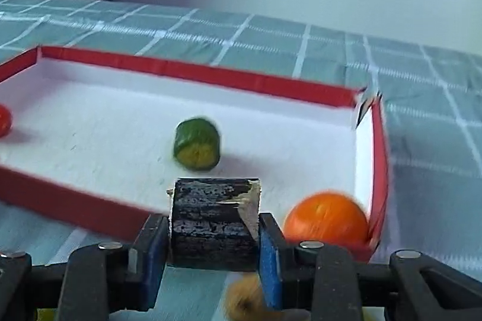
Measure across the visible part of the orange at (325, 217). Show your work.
Physical span: about 4.2 cm
Endpoints: (287, 214), (367, 221)
Apparent span = sqrt((367 - 287)^2 + (221 - 214)^2) = 80 px
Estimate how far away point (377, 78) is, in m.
0.483
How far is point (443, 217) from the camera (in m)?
0.268
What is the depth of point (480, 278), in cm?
21.4
